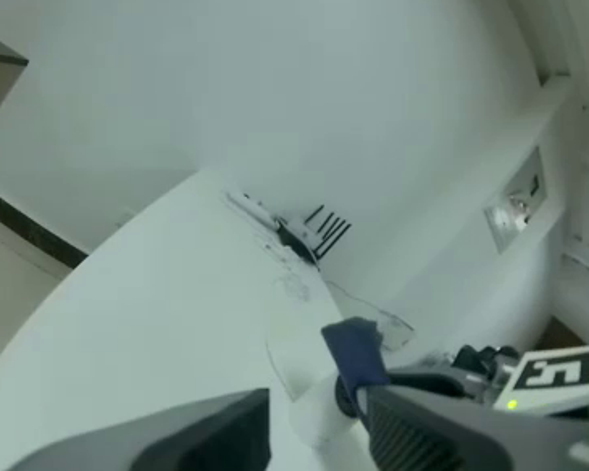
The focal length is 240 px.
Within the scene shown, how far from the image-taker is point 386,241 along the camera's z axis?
4.160 ft

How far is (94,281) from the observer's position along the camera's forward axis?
0.222 meters

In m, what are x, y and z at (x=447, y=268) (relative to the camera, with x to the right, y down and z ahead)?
(0.857, 0.166, 1.211)

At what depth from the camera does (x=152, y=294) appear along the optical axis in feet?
0.904

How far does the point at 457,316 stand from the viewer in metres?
1.446

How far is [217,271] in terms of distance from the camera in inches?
17.05

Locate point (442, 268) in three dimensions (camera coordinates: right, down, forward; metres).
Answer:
(0.818, 0.165, 1.201)

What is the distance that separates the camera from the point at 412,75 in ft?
3.244

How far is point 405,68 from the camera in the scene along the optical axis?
973 mm

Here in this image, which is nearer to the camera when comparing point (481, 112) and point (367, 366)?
point (367, 366)

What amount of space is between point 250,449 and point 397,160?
1265 millimetres

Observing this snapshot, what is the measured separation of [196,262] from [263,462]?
1.214 ft

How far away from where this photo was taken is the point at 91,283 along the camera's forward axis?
21.7cm

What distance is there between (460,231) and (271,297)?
3.656 feet

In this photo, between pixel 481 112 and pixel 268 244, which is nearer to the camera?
pixel 268 244

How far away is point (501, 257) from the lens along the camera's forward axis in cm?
130.4

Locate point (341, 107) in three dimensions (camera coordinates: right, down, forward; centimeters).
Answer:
(19.5, -55.8, 100.1)

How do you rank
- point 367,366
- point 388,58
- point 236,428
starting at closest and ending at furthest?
point 236,428
point 367,366
point 388,58

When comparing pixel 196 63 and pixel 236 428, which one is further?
pixel 196 63

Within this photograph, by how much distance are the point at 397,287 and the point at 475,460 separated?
1280 millimetres

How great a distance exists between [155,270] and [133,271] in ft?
0.121

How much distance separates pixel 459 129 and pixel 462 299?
1050 millimetres

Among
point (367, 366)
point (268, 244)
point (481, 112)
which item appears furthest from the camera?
point (481, 112)
